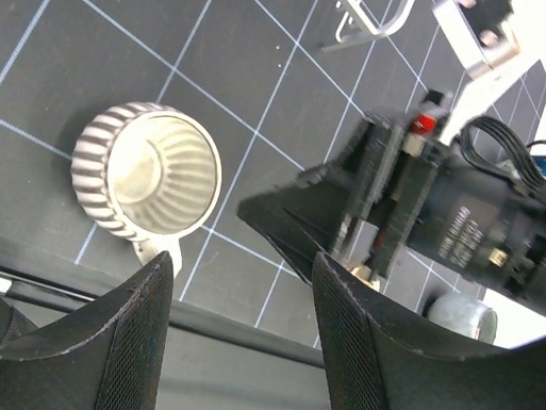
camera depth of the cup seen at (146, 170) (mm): 342
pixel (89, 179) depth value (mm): 262
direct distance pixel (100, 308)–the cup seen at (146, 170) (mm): 261
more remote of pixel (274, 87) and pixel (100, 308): pixel (274, 87)
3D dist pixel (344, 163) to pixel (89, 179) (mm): 163
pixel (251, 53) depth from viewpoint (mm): 406
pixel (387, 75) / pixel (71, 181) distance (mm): 414
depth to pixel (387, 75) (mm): 551
